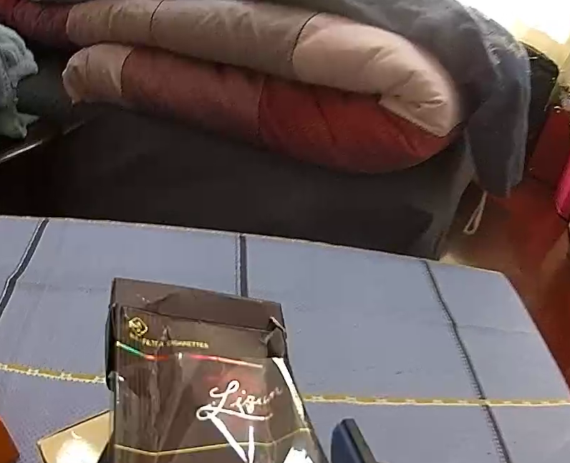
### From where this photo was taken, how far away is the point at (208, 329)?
116 millimetres, roughly.

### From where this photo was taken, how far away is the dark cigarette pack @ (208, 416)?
92 millimetres, roughly.

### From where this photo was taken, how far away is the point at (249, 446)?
87 millimetres, roughly.

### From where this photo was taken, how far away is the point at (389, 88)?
415 millimetres, roughly.

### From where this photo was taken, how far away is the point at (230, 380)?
103 millimetres, roughly.

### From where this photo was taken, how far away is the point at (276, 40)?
458 millimetres, roughly.

